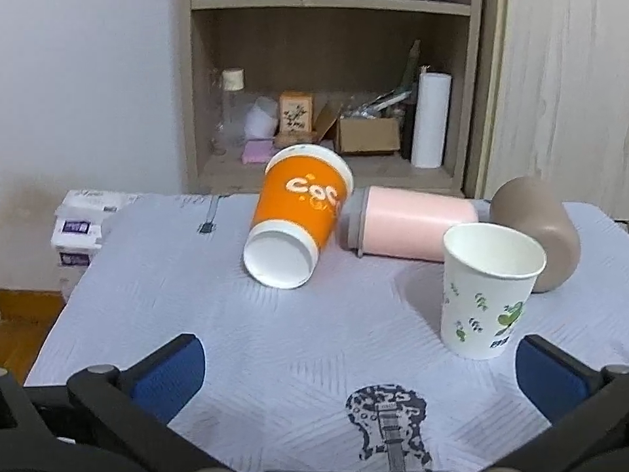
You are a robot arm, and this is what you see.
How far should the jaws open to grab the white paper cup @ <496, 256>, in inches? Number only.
2.3
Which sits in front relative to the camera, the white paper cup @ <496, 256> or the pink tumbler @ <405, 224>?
white paper cup
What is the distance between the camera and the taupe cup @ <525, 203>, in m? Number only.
0.417
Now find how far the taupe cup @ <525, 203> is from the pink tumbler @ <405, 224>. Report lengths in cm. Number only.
10.9
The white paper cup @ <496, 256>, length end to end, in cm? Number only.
9.6
